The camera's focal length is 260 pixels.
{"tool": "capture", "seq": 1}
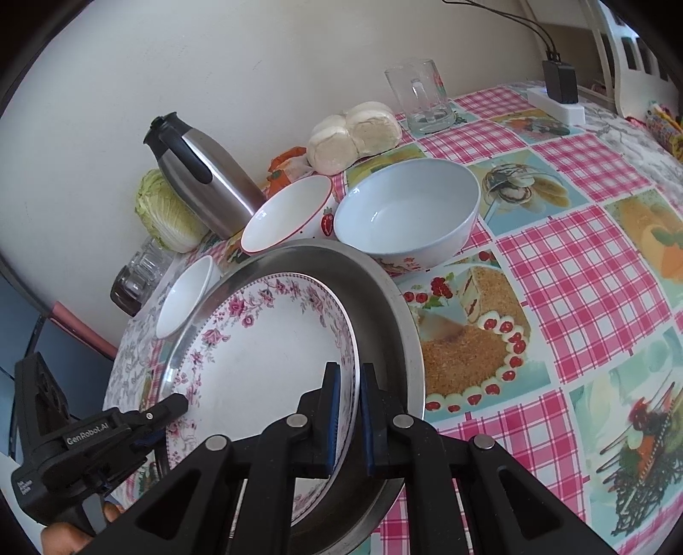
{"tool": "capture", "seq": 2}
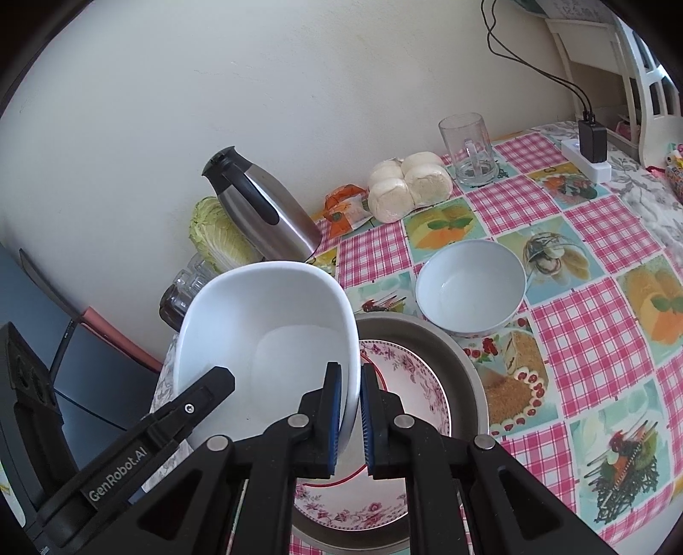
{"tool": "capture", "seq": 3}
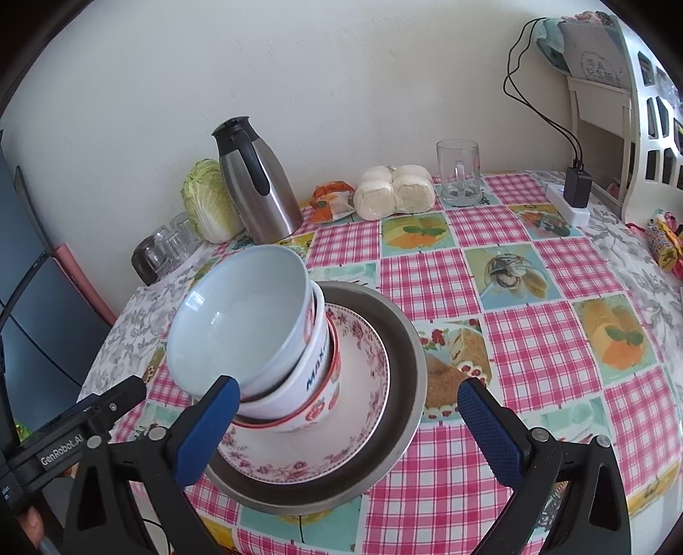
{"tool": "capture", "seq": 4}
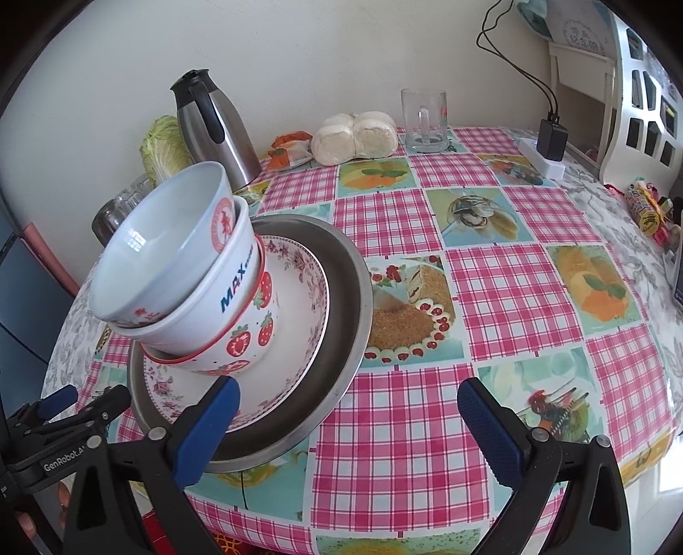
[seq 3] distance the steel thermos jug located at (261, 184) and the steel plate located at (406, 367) 14.9 inches.
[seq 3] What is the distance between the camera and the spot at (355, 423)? 7.6 inches.
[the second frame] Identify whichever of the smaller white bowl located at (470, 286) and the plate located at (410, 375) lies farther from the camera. The smaller white bowl.
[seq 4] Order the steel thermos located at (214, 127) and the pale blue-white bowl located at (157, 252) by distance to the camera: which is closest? The pale blue-white bowl.
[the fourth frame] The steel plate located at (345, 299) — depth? 6.9 inches.
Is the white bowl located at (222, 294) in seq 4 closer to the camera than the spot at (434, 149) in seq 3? Yes.
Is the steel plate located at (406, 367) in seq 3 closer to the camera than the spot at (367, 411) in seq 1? No.
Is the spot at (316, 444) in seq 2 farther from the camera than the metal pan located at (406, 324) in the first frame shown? No.
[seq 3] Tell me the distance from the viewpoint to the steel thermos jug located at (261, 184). 15.8 inches.
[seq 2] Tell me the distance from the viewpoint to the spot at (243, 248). 21.8 inches.
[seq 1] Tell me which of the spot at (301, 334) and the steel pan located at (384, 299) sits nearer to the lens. The steel pan located at (384, 299).
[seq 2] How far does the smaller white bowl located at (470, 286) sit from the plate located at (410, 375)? 4.7 inches.
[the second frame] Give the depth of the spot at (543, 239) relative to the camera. 10.3 inches.
